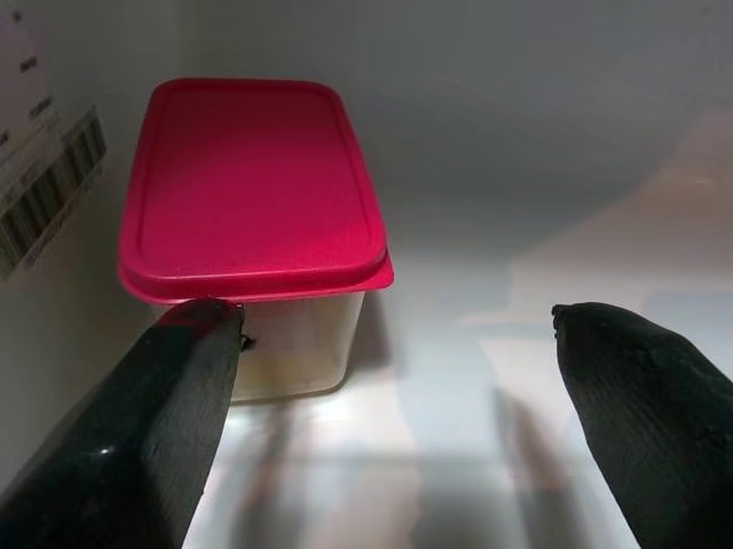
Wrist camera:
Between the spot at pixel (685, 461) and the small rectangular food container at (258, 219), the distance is 9 centimeters.
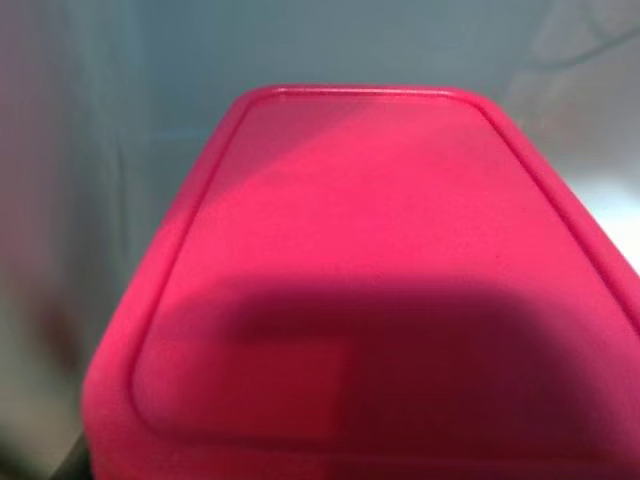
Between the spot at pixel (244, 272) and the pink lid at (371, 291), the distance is 2 centimeters.
